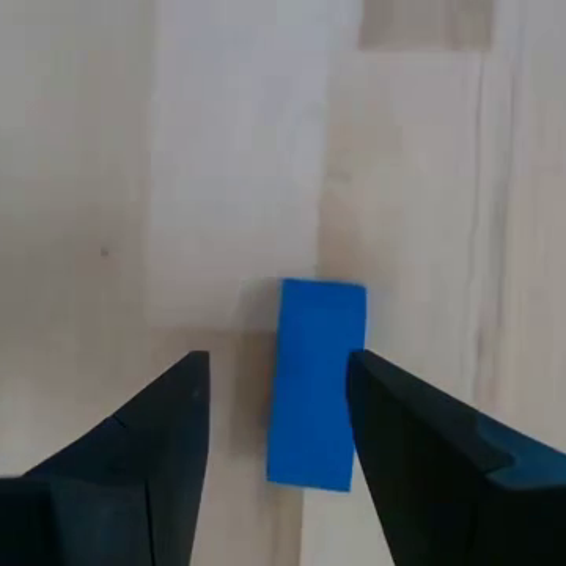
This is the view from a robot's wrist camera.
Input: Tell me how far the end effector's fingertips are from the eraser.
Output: Roughly 0.020 m.
